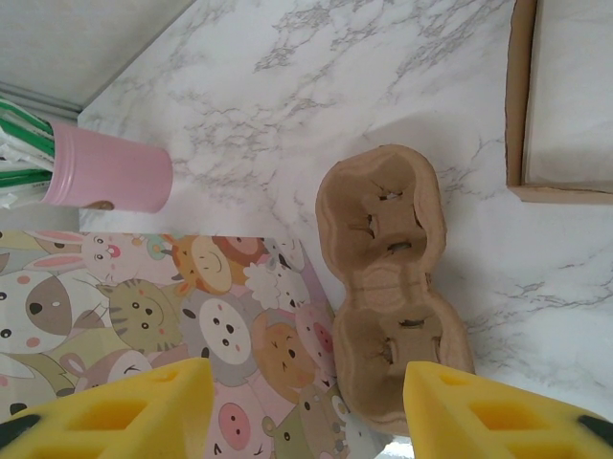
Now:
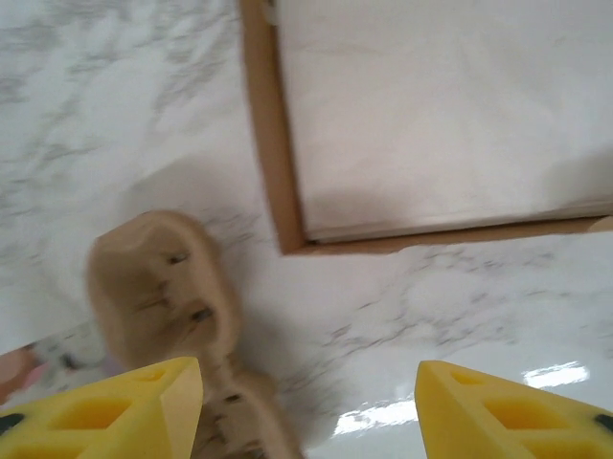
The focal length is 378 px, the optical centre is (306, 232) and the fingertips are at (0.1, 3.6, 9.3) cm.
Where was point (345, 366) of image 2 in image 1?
[528, 321]
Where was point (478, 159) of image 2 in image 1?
out of view
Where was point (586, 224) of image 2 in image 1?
out of view
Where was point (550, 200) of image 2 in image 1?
out of view
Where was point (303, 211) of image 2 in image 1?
[525, 162]
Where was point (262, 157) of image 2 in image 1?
[507, 106]
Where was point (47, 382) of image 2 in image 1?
[271, 266]
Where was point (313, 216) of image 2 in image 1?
[534, 169]
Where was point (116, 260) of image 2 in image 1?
[345, 183]
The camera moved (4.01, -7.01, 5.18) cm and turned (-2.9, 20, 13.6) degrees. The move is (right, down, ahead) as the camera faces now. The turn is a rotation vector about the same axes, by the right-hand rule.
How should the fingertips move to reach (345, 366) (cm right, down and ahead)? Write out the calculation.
Same point in image 1: (528, 321)
Lens distortion: small
Corrected for the turn = (528, 321) rotated by (2.9, -20, -13.6) degrees = (386, 258)
Parallax in y = 258 - 366 = -108 px
Pixels from centre = 258 - 232 = 26 px
Depth = (focal length × move down - pixels from centre × move ahead) / parallax = (378 × (-7.01) - 26 × 5.18) / (-108) = (-2649.78 - 134.68) / (-108) = -2784.46 / (-108) = 25.8 cm
Right of the camera = (x - centre x) × depth / focal length = (345 - 306) × 25.8 / 378 = 2.7 cm
Down from the camera = (y - centre y) × depth / focal length = (366 - 232) × 25.8 / 378 = 9.1 cm
Offset = (right, down, depth) - fingertips = (2.7, 9.1, 25.8) - (0.1, 3.6, 9.3) = (2.6, 5.5, 16.5) cm
If I closed now, would that point be between the fingertips? no
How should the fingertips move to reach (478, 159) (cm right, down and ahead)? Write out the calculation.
Same point in image 1: out of view, so can't triangulate
Estimated depth ≈ 20.1 cm
Right of the camera = (x - centre x) × depth / focal length = (478 - 306) × 20.1 / 378 = 9.1 cm
Down from the camera = (y - centre y) × depth / focal length = (159 - 232) × 20.1 / 378 = -3.9 cm
Offset = (right, down, depth) - fingertips = (9.1, -3.9, 20.1) - (0.1, 3.6, 9.3) = (9.0, -7.5, 10.8) cm
If I closed now, would that point be between the fingertips? no
